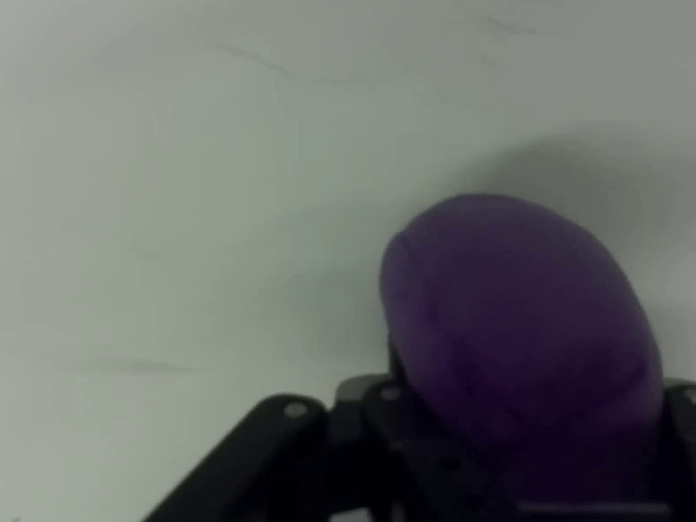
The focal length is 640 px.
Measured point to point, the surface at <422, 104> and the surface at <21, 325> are 6.1 inches apart.
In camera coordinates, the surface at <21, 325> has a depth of 8.9 inches.
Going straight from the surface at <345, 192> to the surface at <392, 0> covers 2.3 inches.
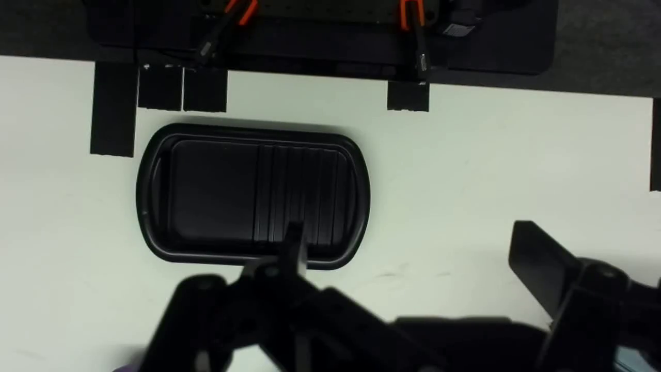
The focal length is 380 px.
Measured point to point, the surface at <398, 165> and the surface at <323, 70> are 5.7 inches apart.
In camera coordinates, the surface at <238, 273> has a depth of 17.8 inches.
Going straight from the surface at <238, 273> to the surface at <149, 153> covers 6.7 inches.
